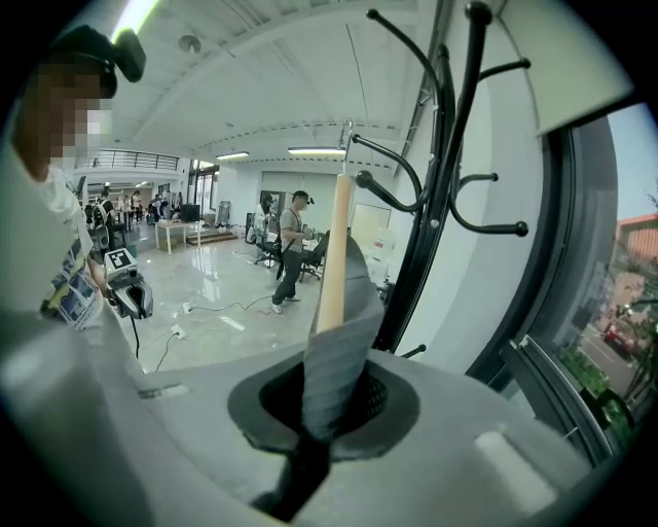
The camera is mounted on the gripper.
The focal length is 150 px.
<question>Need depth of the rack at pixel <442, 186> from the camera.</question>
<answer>0.18 metres.</answer>
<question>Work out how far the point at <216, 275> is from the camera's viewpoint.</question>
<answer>2.49 metres.</answer>
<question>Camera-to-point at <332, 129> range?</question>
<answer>2.26 metres.</answer>
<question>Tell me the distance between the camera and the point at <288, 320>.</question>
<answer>1.86 metres.</answer>
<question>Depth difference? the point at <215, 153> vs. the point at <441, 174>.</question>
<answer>3.35 metres.</answer>
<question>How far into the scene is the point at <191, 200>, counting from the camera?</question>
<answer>4.24 metres.</answer>
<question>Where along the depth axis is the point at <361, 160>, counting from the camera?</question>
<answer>3.62 metres.</answer>
